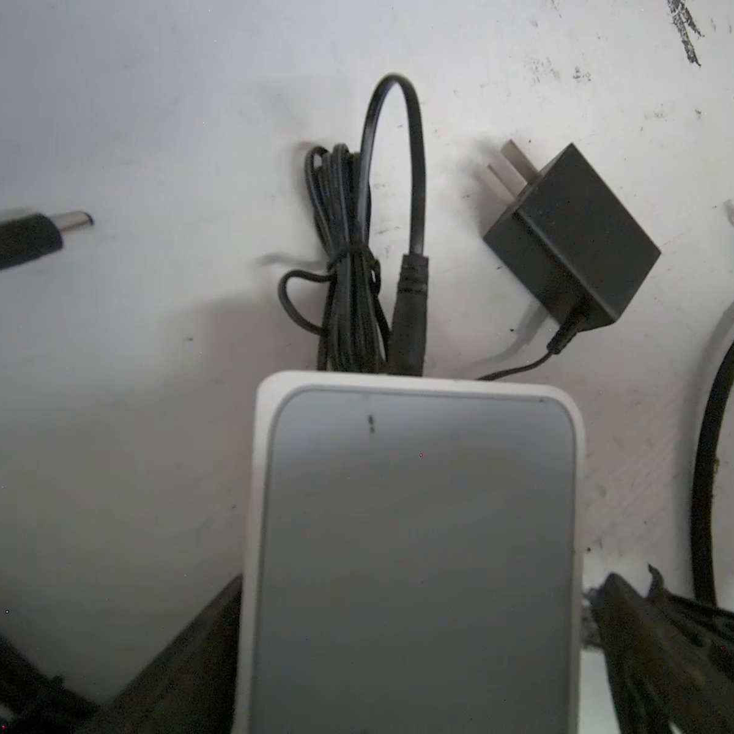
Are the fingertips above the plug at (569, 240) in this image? No.
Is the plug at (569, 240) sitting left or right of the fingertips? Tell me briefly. Right, I think.
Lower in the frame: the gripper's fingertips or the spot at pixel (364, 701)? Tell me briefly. In the frame, the spot at pixel (364, 701) appears lower than the gripper's fingertips.
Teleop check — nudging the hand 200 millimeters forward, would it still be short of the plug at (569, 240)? No.
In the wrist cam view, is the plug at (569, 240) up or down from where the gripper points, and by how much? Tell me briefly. Offset is 60 millimeters up.
